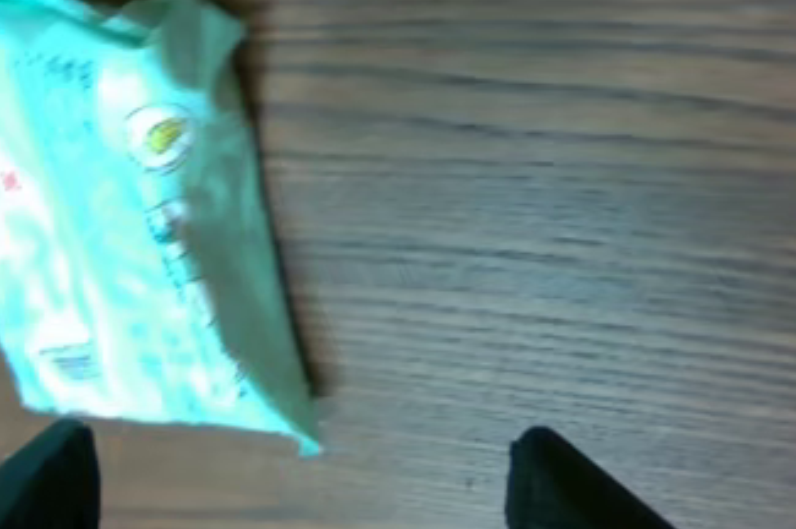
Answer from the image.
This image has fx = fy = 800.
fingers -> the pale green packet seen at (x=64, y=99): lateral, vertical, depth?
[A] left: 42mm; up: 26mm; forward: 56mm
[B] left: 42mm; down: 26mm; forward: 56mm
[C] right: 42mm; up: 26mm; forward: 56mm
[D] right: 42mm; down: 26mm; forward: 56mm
[A]
